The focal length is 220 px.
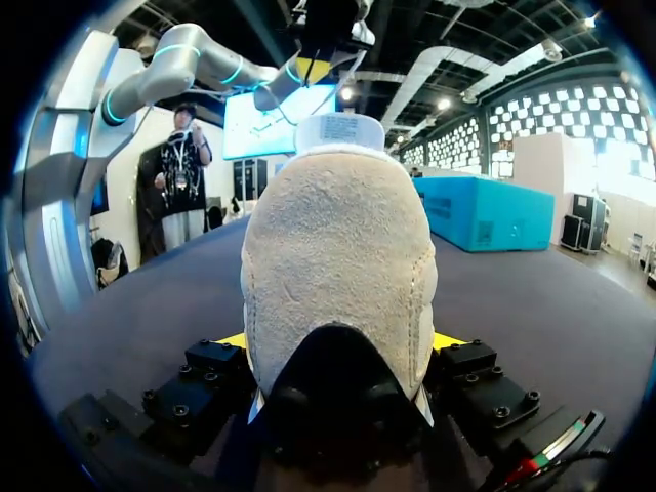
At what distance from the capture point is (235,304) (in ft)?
0.65

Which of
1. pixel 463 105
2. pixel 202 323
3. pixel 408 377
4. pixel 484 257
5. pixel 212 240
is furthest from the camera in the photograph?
pixel 463 105

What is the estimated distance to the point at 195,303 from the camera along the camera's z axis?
0.634ft

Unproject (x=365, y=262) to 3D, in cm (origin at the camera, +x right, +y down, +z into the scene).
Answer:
(0.7, 0.3, 6.5)

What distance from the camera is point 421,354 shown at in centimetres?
6.8

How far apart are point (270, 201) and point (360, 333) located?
0.05 meters

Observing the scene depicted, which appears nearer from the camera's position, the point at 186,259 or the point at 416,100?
the point at 186,259

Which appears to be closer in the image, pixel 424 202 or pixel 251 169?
pixel 424 202

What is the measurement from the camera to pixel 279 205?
0.221 ft

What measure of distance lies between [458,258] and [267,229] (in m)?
0.34

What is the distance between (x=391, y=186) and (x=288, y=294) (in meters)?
0.05

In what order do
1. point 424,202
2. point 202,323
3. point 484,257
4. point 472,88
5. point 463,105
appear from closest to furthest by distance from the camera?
point 202,323 → point 484,257 → point 424,202 → point 472,88 → point 463,105

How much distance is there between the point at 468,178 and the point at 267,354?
41.1 cm

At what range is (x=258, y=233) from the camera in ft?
0.23

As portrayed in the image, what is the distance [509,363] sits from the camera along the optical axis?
4.24 inches

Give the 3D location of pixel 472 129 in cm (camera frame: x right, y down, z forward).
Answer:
(373.8, -353.1, 466.3)

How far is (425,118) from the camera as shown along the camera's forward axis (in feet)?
17.92

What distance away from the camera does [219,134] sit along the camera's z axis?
3800 mm

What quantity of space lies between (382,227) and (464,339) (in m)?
0.14

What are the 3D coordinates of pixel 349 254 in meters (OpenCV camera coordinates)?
(0.002, 0.001, 0.065)

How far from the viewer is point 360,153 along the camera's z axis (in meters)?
0.07

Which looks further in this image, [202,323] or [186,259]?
[186,259]

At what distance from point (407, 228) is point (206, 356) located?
0.294ft
